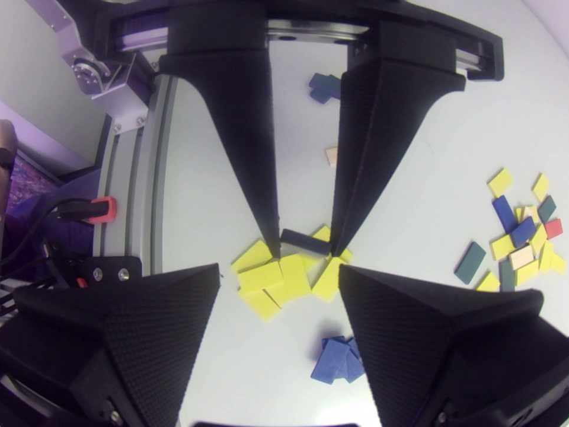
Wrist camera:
- How far off is the spot at <417, 360> from whoever took this picture (inches)? Use a full sentence.
- The estimated depth of the spot at <417, 360> from the camera is 2.2 inches.
- Depth reading at the spot at <460, 142> (inches)? Use a full sentence.
- The image puts the spot at <460, 142> at a depth of 10.6 inches.
- If I'm looking through this camera, how far away is the spot at <479, 184> (inches)? Use a full sentence.
- Seen from the camera, the spot at <479, 184> lies at a depth of 10.0 inches.
- Which is the more distant of the spot at <392, 393> and the spot at <350, 338>? Use a full sentence.
- Comparing the spot at <392, 393> with the spot at <350, 338>, the object at greater depth is the spot at <350, 338>.
- What's the 3D distance the spot at <460, 142> to the spot at <350, 338> (inches)? Use a full sentence.
- The spot at <350, 338> lies at a distance from the spot at <460, 142> of about 10.0 inches.
- how far apart the spot at <479, 184> and the spot at <495, 187>
(in inches) Use a full sentence.
- The 3D distance between the spot at <479, 184> and the spot at <495, 187> comes to 0.9 inches.
- what is distance between the spot at <466, 203> and the spot at <417, 360>
(in inches) Use a full sentence.
- The distance from the spot at <466, 203> to the spot at <417, 360> is 10.3 inches.
